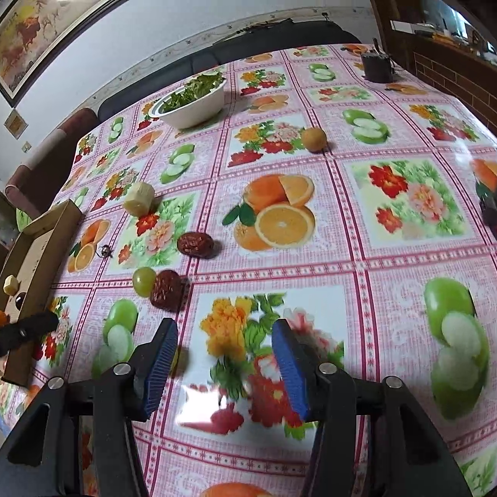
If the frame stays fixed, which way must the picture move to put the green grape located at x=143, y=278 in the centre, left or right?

right

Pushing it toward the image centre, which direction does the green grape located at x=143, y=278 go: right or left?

right

